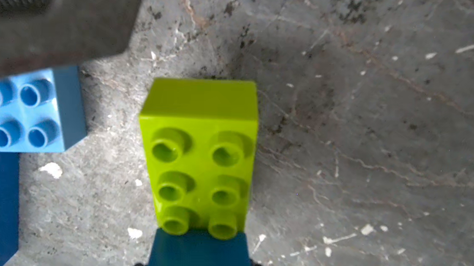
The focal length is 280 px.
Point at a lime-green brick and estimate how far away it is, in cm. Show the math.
Pixel: (199, 120)
Edge pixels: (146, 157), (253, 160)
Size in the image = √((253 − 146)² + (160 − 157)²) = 107 px
Actual size ≈ 3.3 cm
Depth = focal length × actual size / size in the image = 280 × 3.3 / 107 = 8.6 cm
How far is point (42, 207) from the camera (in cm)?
15.1
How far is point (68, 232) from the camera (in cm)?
15.3
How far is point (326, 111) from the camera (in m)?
0.12
